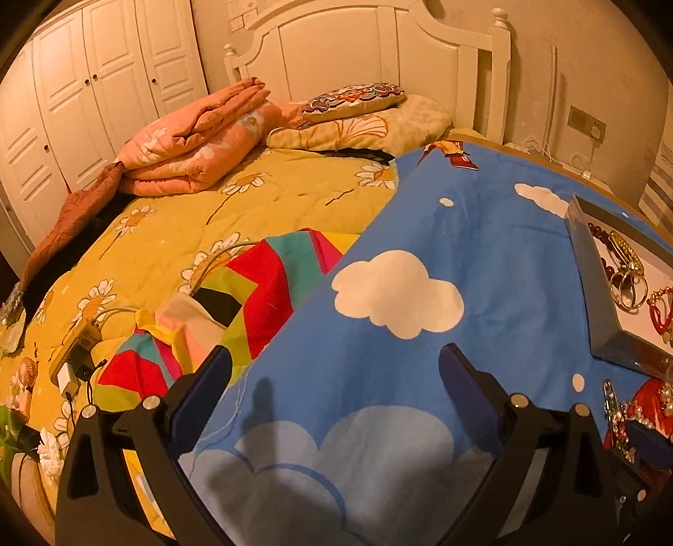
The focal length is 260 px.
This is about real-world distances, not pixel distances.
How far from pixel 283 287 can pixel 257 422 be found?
218 millimetres

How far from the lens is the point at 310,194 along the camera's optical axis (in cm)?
57.8

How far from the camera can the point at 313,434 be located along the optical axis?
0.103 meters

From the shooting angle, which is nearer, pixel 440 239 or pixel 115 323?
pixel 440 239

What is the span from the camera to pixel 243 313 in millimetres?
290

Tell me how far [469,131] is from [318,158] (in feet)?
1.934

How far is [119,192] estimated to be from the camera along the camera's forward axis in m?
0.773

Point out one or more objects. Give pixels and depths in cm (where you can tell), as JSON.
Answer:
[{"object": "yellow quilt", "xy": [210, 218], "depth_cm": 58.2}, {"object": "tray", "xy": [610, 340]}, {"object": "blue cloud-print cloth", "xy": [420, 260], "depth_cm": 16.7}, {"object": "charger", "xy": [74, 356]}]

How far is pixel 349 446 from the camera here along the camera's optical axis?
0.323 feet

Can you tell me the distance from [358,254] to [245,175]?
0.671 metres

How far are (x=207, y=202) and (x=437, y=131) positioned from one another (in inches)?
29.52

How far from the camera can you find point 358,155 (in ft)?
2.368

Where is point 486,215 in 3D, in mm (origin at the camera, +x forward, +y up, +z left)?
(199, 54, -135)

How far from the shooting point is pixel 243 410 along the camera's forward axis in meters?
0.116

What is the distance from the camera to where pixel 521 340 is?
122mm

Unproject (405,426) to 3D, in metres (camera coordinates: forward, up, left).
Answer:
(0.103, -0.070, -0.033)

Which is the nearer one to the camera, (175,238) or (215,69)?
(175,238)

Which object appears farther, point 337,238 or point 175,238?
point 175,238
